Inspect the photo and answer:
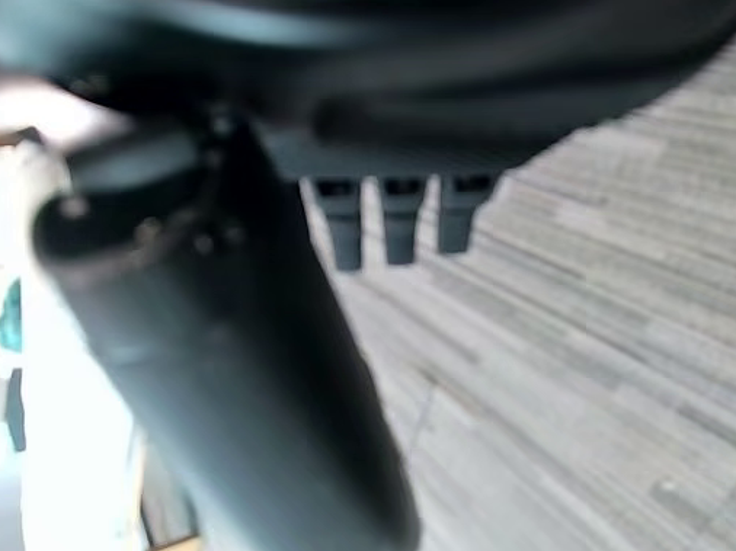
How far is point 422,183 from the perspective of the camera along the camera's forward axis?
0.455ft

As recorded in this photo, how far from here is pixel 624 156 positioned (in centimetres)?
55.5

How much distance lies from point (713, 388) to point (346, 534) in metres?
0.60

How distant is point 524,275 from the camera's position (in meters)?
0.67

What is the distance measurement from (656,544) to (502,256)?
442 mm

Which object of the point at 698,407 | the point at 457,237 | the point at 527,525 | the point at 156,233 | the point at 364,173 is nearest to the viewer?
the point at 156,233

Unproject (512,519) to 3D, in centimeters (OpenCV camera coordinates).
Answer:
(24.0, 40.5, 71.0)

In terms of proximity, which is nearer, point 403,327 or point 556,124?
point 556,124

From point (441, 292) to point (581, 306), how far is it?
0.26 metres

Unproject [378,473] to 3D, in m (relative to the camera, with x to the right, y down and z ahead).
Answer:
(0.002, 0.033, 0.072)

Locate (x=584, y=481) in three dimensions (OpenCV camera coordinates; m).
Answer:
(0.315, 0.301, 0.618)

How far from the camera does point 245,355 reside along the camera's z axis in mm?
56

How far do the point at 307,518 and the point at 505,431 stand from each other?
722 mm

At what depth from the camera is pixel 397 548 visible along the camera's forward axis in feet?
0.26

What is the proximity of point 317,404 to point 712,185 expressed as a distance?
1.980 ft

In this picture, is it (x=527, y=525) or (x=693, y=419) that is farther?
(x=527, y=525)

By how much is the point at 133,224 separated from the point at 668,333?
629 millimetres

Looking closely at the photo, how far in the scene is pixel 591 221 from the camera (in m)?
0.59

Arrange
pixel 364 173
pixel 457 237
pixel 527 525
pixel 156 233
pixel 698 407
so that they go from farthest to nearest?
pixel 527 525 → pixel 698 407 → pixel 457 237 → pixel 364 173 → pixel 156 233

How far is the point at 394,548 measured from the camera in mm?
78

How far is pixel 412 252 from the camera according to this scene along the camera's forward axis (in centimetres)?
17.8

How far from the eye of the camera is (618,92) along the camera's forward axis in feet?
0.20

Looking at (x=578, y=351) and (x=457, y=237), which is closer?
(x=457, y=237)
